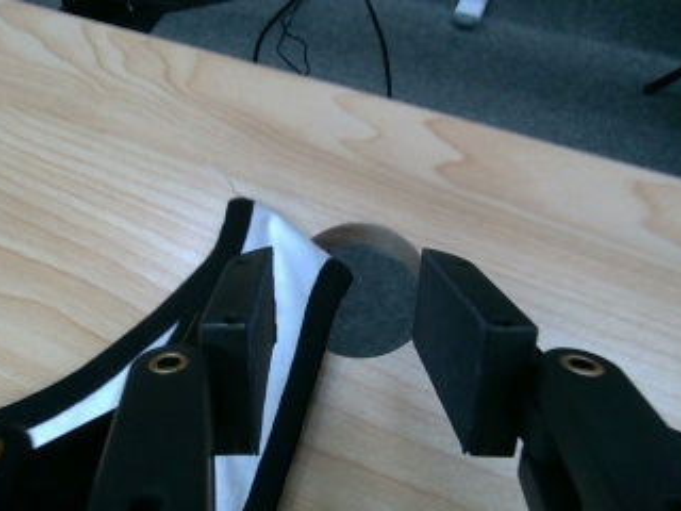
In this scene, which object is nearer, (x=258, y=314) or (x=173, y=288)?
(x=258, y=314)

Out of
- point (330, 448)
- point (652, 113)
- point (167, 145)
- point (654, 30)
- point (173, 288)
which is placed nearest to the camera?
point (330, 448)

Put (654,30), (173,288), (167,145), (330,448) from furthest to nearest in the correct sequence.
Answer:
(654,30)
(167,145)
(173,288)
(330,448)

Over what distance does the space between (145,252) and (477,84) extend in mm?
1150

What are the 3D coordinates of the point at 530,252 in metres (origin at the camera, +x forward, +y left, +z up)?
(0.168, -0.067, 0.001)

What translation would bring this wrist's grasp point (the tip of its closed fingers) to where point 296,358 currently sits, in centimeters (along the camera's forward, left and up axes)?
(2.8, 1.3, -2.3)

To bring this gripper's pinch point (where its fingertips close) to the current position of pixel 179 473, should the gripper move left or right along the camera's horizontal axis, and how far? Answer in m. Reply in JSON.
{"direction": "left", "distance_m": 0.017}

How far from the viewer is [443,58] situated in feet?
3.930

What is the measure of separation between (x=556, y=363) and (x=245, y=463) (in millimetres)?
85

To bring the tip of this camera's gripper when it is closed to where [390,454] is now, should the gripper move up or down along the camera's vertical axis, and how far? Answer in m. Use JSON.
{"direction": "down", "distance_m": 0.051}

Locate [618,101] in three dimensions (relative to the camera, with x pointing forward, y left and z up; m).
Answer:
(1.136, -0.649, 0.363)

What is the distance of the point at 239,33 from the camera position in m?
1.251

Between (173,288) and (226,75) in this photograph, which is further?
(226,75)

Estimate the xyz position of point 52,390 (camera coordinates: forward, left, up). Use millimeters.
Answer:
(142, 94, -44)

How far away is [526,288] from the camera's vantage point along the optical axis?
6.40 inches

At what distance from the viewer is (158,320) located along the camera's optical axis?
0.154 metres

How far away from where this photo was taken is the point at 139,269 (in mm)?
164

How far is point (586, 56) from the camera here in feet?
3.931

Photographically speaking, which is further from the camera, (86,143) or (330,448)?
(86,143)

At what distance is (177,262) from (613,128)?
46.99 inches

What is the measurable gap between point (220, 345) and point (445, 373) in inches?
1.76

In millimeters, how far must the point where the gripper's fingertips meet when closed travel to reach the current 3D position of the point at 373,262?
62

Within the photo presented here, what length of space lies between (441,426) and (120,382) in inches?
3.95

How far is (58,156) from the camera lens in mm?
187

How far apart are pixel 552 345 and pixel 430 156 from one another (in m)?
0.082

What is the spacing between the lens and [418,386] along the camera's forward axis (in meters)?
0.148

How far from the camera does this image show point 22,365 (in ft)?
0.486
